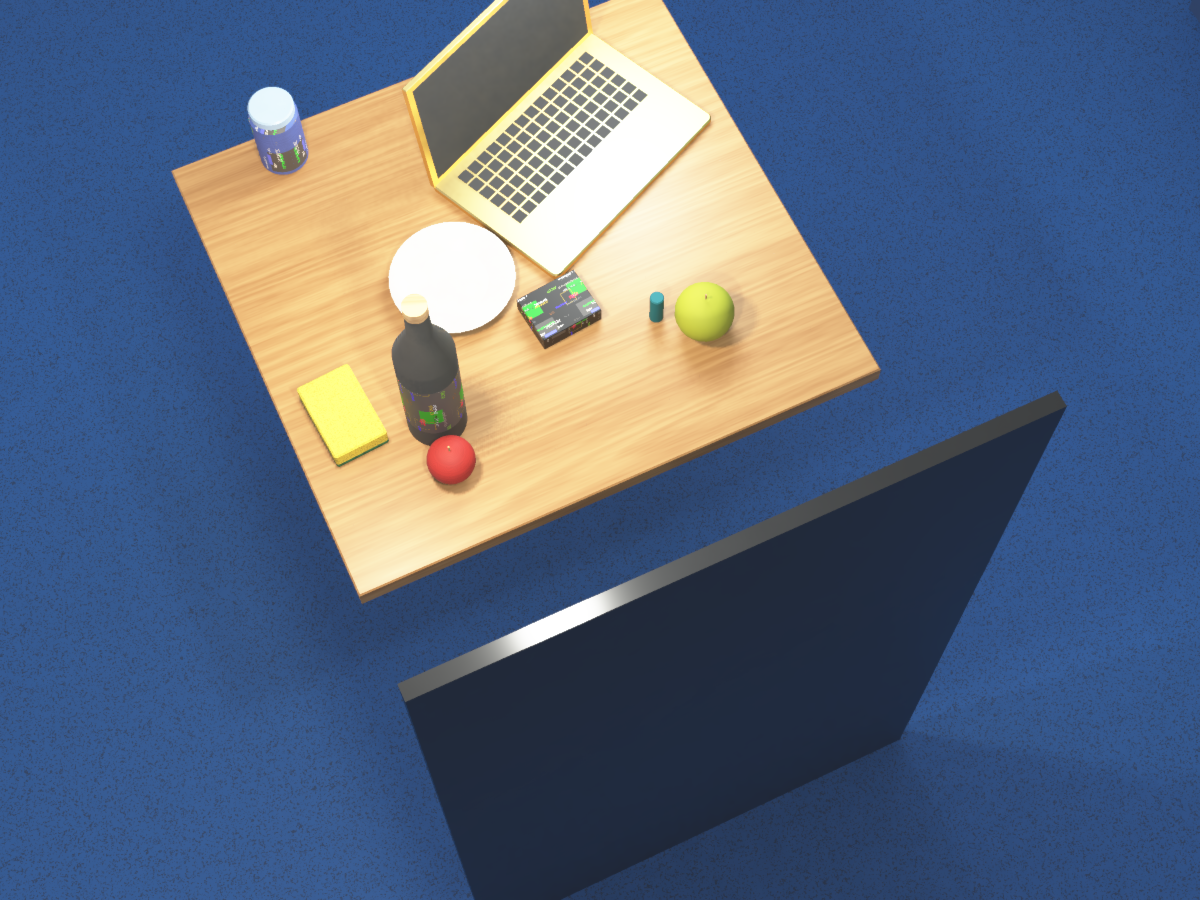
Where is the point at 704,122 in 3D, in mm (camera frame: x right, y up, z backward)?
(141, 441, -2572)

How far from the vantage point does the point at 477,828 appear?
239.2 centimetres

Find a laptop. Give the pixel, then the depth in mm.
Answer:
(544,128), 2570 mm

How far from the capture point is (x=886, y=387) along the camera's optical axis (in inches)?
133.29

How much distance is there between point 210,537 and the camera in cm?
328.0

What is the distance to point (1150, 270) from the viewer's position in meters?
3.477

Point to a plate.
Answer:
[454, 274]

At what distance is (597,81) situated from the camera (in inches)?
102.31

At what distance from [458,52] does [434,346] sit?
1.421 ft

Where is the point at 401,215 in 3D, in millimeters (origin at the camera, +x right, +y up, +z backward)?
(-263, 311, -2530)

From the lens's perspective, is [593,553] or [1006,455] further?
[593,553]

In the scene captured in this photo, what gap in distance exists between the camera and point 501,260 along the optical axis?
2485 millimetres

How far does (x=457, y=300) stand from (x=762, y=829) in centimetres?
109.3

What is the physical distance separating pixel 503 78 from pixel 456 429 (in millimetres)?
489

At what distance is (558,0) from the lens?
2.519 meters

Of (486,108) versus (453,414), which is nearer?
(453,414)

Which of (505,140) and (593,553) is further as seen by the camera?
(593,553)

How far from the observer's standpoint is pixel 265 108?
8.060ft

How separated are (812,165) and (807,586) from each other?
162.3 centimetres
